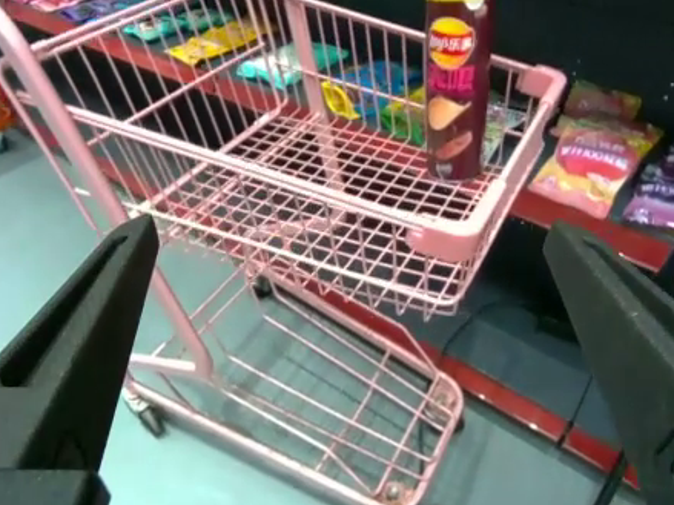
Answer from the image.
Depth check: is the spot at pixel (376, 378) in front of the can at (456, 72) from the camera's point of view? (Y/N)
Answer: N.
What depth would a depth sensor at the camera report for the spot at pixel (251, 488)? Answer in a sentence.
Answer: It's about 91.8 cm away.
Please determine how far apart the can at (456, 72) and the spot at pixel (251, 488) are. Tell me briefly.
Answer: roughly 78.9 cm
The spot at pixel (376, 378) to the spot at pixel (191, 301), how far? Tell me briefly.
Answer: 49.0 cm or so.
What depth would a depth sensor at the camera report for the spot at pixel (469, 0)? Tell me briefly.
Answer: About 47.3 cm.
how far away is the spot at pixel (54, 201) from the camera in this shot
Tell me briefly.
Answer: Somewhere near 154.4 cm.
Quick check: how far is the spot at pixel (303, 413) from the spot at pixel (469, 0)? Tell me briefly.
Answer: Roughly 80.0 cm in a straight line.
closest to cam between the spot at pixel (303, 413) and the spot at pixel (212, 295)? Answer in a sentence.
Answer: The spot at pixel (303, 413) is closest.
